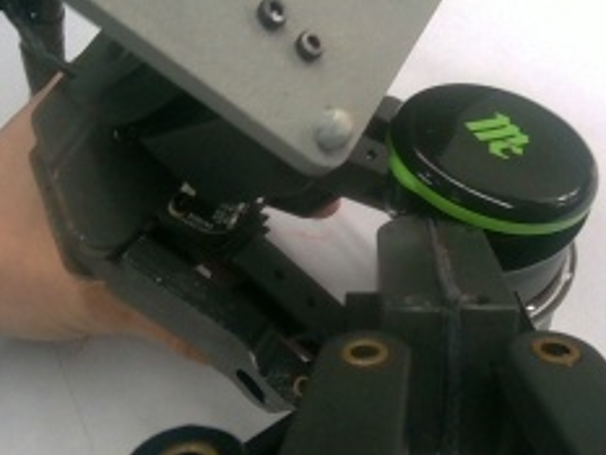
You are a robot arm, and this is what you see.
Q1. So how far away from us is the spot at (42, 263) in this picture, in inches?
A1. 6.0 in.

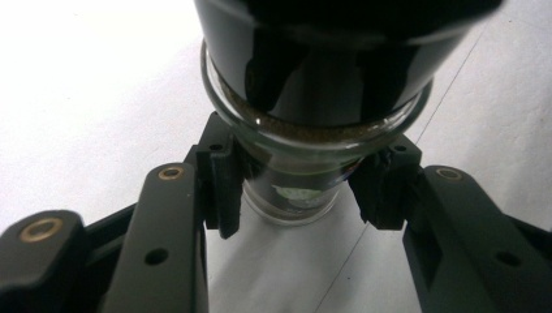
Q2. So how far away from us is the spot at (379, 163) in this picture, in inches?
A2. 2.4 in.

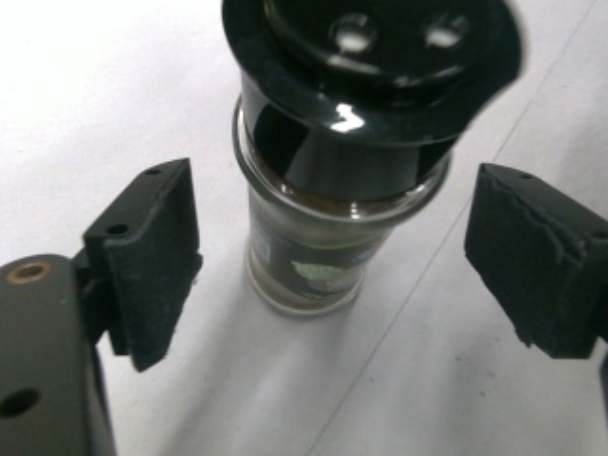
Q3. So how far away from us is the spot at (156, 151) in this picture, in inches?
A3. 6.3 in.

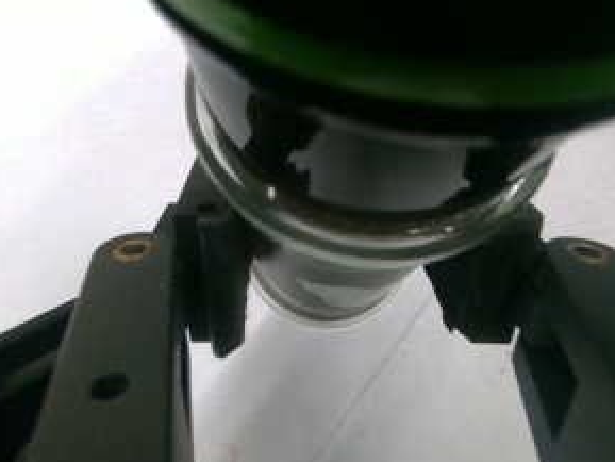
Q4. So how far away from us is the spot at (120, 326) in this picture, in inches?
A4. 2.4 in.

